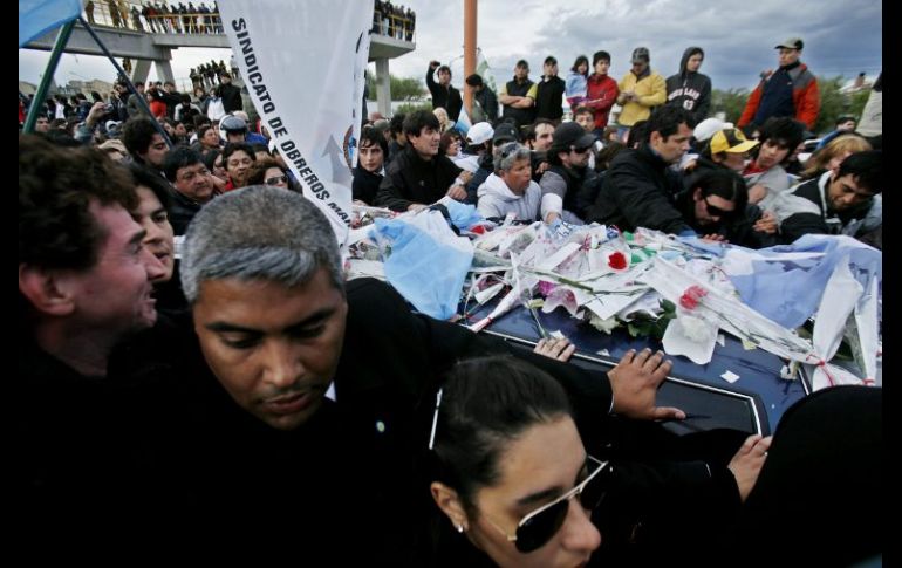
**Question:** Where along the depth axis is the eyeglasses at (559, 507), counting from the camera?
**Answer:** About 544 millimeters.

